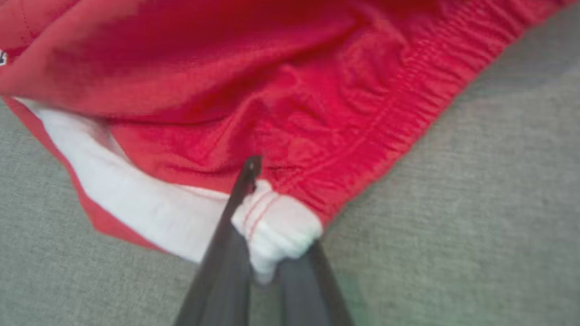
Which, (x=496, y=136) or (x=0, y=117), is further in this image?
(x=0, y=117)

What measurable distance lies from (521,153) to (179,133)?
0.116 metres

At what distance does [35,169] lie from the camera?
0.114 meters

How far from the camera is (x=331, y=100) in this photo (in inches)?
3.84

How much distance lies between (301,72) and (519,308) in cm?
9.3

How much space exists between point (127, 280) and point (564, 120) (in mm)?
150

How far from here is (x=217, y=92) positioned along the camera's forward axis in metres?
0.101

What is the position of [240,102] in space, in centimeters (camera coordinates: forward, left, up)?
(10.2, 1.9, 2.3)

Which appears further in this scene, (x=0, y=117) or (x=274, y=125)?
(x=0, y=117)

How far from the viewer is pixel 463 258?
0.267 ft

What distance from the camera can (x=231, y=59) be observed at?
0.098 m

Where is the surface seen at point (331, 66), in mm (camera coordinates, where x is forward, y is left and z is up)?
(100, -15, 35)

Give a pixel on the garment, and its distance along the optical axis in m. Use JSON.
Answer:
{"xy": [270, 60], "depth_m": 0.098}

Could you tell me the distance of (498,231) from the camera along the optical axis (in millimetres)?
82

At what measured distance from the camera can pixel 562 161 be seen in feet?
0.282

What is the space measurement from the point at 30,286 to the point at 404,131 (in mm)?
143

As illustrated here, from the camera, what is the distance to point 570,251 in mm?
78

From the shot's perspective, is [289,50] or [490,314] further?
[289,50]
